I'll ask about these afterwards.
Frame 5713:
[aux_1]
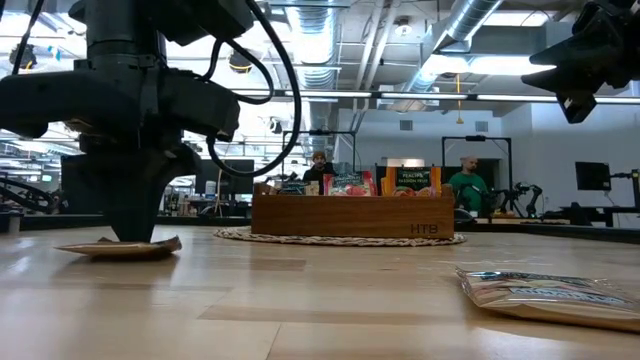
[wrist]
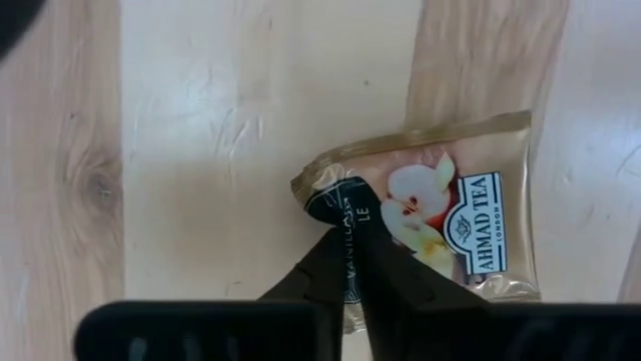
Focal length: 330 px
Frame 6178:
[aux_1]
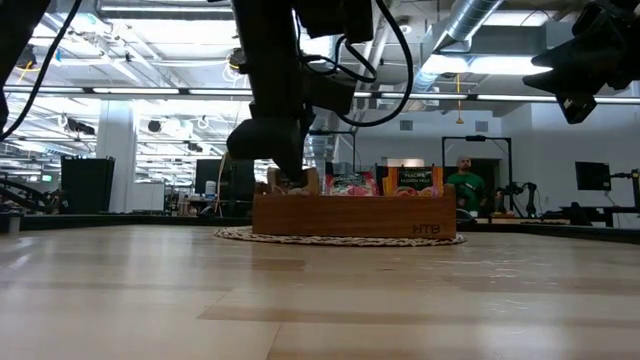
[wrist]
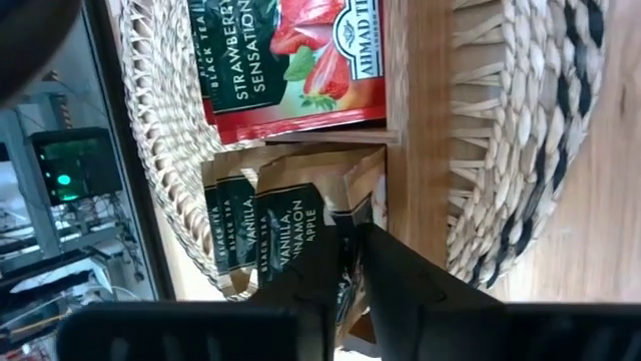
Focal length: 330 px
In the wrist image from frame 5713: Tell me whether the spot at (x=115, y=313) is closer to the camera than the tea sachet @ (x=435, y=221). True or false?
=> true
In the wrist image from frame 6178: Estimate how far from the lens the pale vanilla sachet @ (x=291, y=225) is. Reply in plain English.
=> It's about 11.8cm away.
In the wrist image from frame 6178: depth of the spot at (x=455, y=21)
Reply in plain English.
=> About 13.6cm from the camera.
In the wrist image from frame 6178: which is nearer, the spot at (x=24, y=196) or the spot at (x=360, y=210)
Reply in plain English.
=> The spot at (x=360, y=210), I think.
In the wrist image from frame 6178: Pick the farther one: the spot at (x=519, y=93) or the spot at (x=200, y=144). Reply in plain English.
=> The spot at (x=200, y=144) is deeper.
